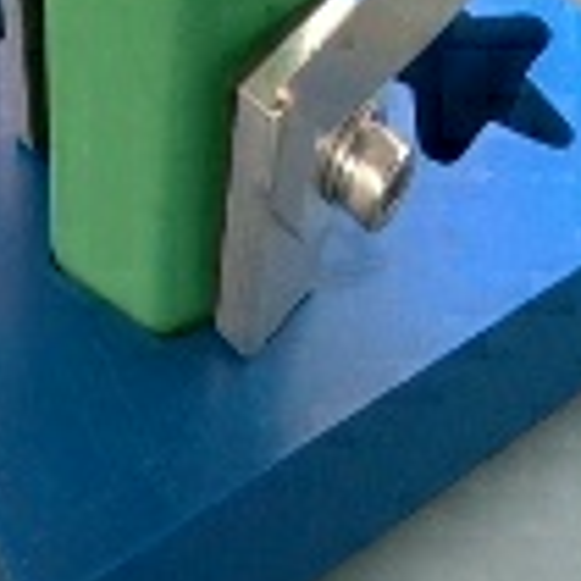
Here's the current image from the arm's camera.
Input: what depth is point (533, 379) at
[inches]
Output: 7.2 in
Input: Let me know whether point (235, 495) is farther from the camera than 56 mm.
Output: Yes
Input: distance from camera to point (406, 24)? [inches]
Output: 4.1 in
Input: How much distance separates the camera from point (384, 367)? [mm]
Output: 140 mm
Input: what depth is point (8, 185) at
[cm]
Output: 14.5 cm
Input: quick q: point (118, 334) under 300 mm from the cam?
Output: Yes
